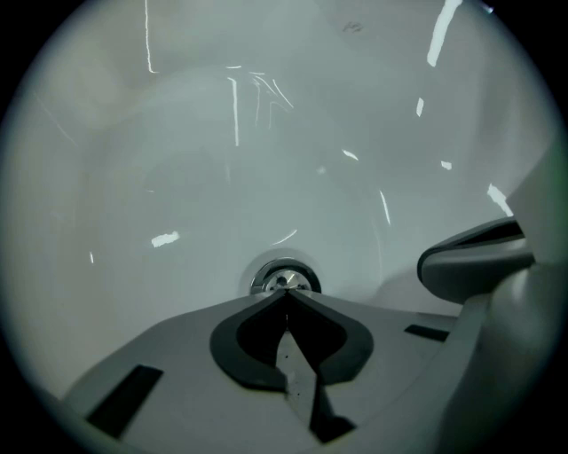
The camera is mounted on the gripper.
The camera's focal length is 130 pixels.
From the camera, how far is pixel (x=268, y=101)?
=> around 0.214 metres
